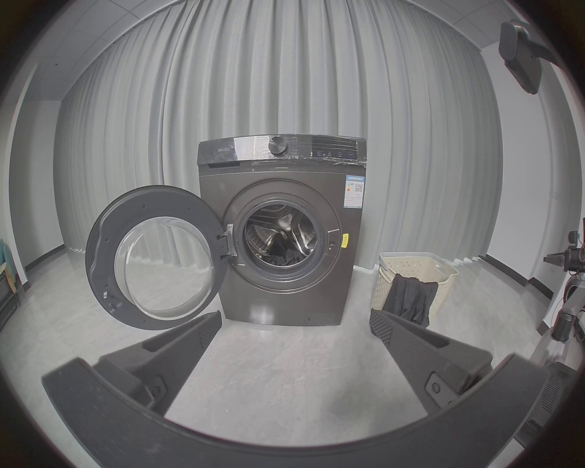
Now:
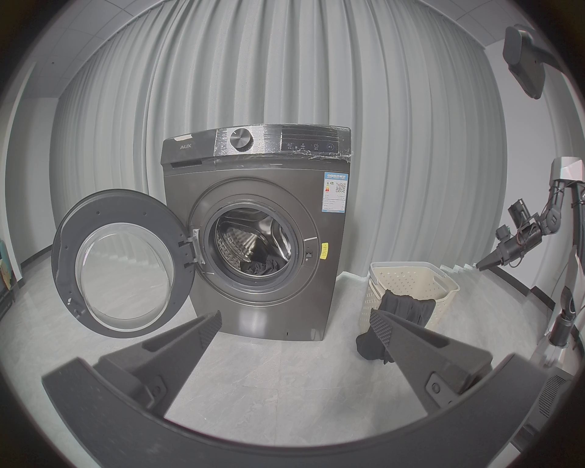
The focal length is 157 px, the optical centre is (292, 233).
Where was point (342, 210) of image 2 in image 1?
[359, 206]
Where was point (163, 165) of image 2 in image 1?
[200, 165]
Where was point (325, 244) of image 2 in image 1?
[346, 235]
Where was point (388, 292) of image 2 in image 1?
[397, 275]
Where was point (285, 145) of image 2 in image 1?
[315, 152]
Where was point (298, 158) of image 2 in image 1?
[326, 163]
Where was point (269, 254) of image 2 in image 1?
[288, 248]
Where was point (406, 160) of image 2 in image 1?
[407, 162]
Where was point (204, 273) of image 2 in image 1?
[234, 265]
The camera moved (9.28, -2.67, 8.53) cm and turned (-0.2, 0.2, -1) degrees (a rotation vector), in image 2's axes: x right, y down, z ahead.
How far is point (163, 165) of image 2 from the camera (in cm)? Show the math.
Match in image 1: (200, 165)
Lens distortion: too large to triangulate
Depth by eye ≈ 40.6 cm
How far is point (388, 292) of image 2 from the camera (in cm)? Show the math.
Match in image 1: (397, 275)
Lens distortion: too large to triangulate
Depth by eye ≈ 47.3 cm
